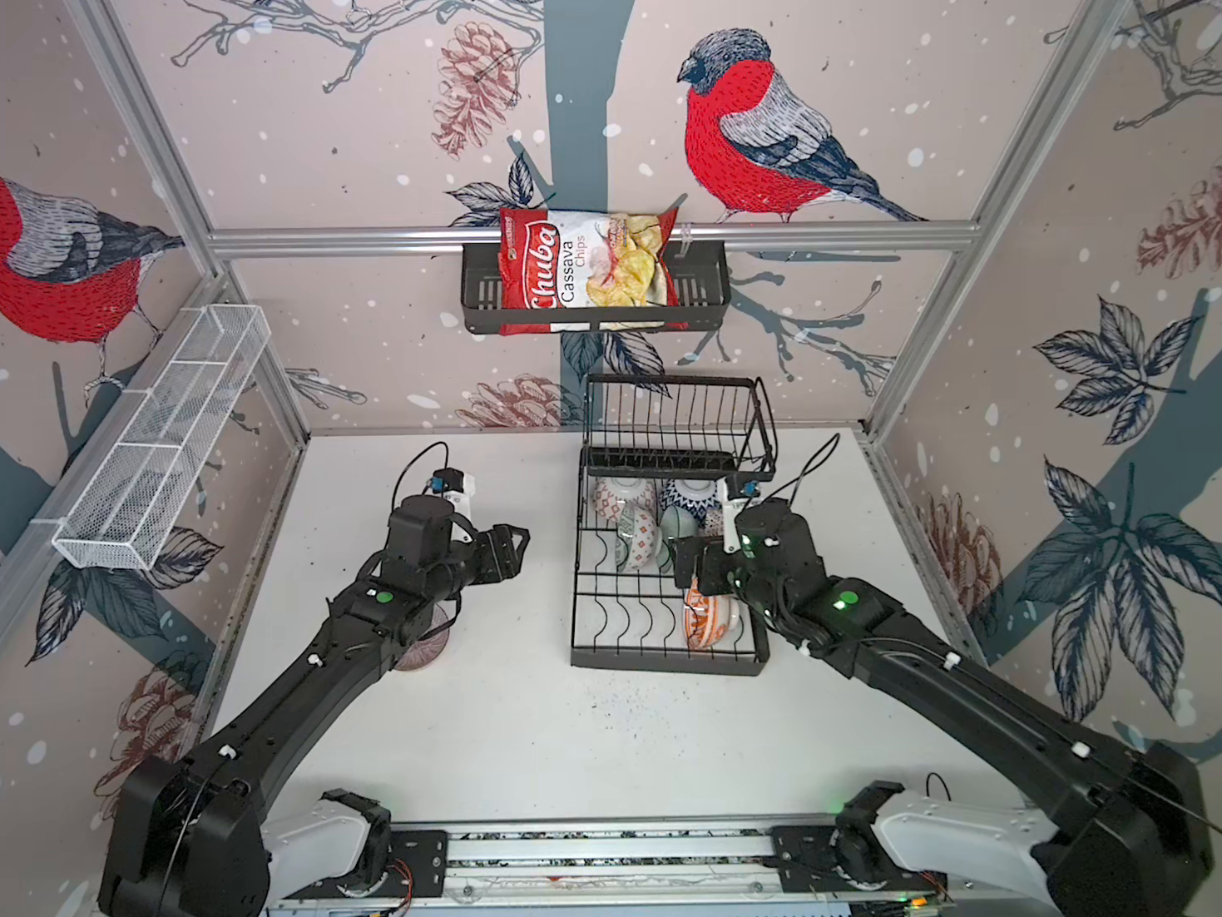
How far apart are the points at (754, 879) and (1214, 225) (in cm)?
86.3
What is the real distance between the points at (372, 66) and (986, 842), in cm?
109.2
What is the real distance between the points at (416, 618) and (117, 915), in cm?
29.4
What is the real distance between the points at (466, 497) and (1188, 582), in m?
0.798
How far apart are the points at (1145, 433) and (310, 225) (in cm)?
112.8
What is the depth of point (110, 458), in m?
0.708
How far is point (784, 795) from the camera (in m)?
0.813
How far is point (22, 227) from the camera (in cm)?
65.2
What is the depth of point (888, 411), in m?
1.224
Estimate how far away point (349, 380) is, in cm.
119.3
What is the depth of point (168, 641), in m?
0.876
